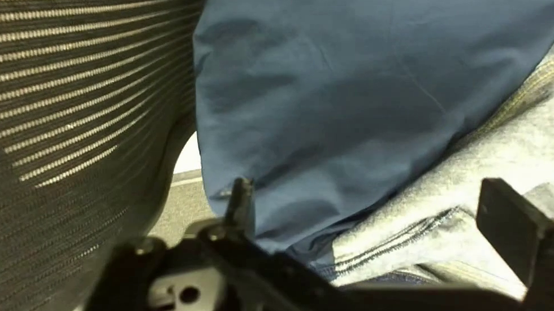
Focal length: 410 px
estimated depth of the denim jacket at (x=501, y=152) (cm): 29.8
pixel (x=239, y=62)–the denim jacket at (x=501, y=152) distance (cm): 20.7
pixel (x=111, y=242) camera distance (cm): 31.1
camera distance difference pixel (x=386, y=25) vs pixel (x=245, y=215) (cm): 18.1
